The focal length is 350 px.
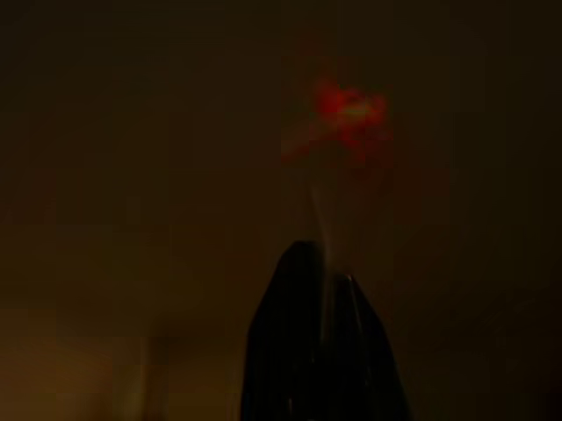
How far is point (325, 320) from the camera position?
7.8 centimetres

